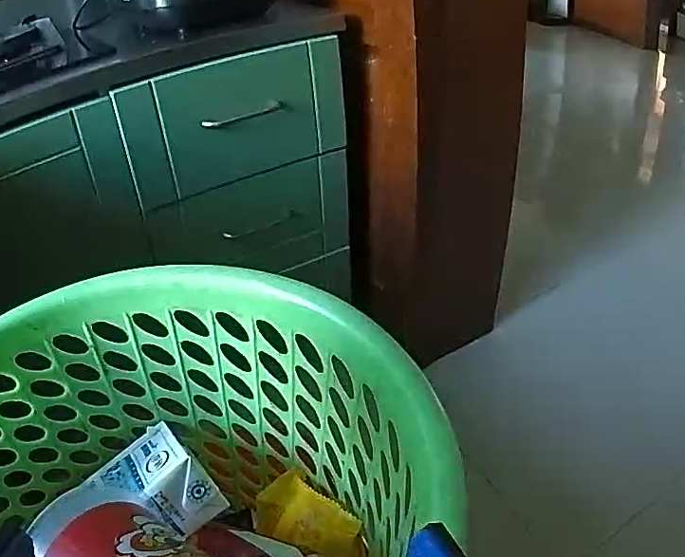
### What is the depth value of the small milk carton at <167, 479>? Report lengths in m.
0.279

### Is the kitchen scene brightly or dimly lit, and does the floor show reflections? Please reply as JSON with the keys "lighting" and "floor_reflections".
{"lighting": "dim", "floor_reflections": true}

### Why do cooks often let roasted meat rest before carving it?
Resting helps the meat hold on to its juices when it is cut.

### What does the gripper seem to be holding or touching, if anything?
a red and white printed item

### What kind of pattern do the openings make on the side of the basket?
Rows of oval holes run around the side of the basket.

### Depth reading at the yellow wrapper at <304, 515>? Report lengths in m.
0.302

